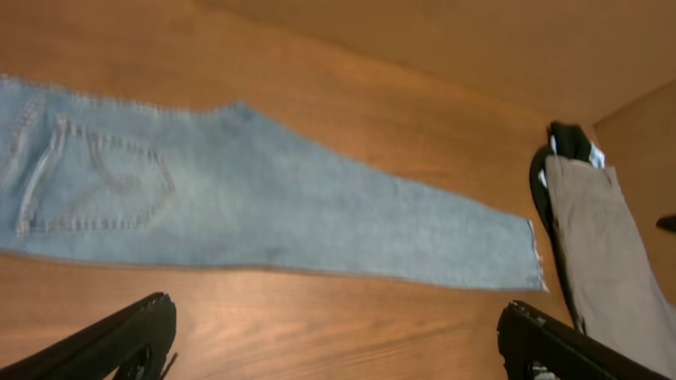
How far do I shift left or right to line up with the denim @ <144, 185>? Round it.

Left by 0.26 meters

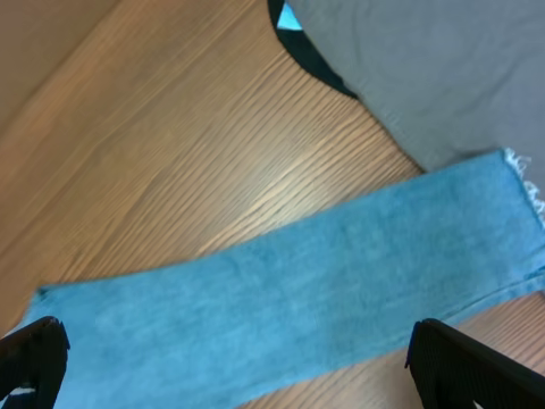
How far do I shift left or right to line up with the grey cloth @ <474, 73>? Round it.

Right by 0.25 meters

